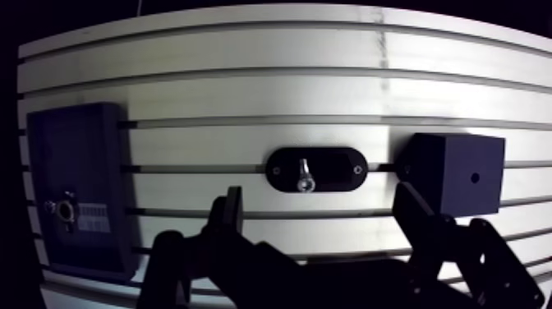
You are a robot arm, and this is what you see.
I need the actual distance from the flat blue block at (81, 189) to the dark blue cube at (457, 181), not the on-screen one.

About 406 millimetres apart.

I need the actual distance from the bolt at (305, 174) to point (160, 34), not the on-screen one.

About 218 millimetres apart.

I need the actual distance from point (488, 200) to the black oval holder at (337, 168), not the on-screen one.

About 159 millimetres apart.

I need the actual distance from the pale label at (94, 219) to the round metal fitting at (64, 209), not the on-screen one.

About 48 millimetres apart.

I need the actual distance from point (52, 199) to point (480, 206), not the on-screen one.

About 489 millimetres apart.

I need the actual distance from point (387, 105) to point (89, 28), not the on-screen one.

About 354 millimetres apart.

